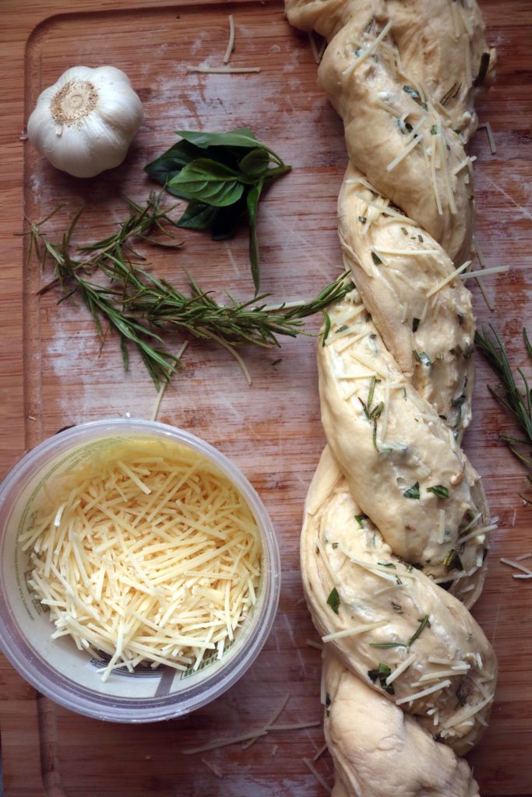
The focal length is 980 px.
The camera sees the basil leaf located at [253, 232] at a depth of forty-four centimetres.
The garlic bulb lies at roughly forty-four centimetres from the camera.
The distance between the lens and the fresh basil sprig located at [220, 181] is forty-four centimetres.
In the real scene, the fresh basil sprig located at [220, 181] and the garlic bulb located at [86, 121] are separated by seven centimetres, point to point.
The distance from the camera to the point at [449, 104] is forty-three centimetres.
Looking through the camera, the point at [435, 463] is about forty-one centimetres away.
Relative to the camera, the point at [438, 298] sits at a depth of forty-two centimetres.
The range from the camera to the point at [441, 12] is forty-two centimetres.
